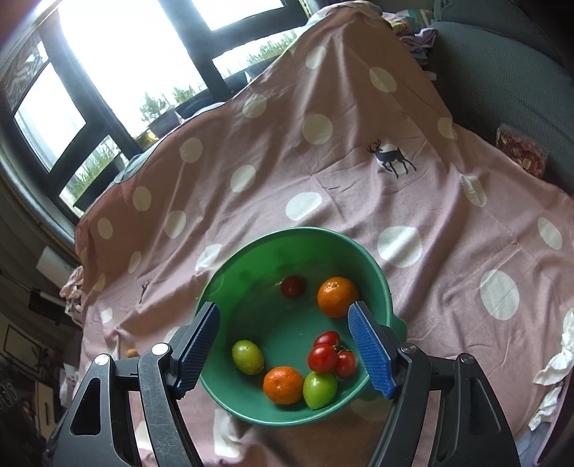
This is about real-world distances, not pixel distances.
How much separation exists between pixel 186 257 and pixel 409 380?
449mm

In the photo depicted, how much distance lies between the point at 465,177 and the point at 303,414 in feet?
1.349

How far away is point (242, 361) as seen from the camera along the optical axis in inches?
8.74

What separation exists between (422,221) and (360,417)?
26.7 cm

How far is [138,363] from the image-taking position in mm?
60

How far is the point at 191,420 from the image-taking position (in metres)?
0.216

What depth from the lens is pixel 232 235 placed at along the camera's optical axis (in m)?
0.408

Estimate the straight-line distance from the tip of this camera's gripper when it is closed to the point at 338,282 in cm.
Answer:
11.2

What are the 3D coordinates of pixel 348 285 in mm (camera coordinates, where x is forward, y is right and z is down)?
(225, 65, 40)

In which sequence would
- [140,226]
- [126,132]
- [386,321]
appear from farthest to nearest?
[126,132] → [140,226] → [386,321]

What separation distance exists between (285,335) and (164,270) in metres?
0.303

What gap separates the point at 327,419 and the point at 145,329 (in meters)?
0.365

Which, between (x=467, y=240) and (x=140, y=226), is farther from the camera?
(x=140, y=226)

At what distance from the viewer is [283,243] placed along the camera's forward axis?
0.264 m

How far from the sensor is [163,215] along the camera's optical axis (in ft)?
1.675

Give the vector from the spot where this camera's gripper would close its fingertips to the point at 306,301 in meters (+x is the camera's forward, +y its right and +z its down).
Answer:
(0.141, 0.025, 0.032)

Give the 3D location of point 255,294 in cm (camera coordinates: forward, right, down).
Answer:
(29.1, -4.2, 6.4)

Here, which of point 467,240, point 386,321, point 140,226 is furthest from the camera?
point 140,226

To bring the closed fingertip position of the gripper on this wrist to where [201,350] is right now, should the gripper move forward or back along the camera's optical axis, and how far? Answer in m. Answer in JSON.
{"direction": "back", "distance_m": 0.044}

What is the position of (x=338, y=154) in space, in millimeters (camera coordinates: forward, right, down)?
(410, 106, -186)

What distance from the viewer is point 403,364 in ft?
0.218

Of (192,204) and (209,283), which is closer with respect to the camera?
(209,283)

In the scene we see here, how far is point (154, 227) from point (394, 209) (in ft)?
1.843

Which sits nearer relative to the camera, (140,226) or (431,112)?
(431,112)

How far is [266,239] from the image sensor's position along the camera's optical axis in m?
0.260

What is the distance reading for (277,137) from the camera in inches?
18.14

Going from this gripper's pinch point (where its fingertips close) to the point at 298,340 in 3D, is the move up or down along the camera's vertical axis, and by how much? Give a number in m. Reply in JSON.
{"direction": "down", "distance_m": 0.074}
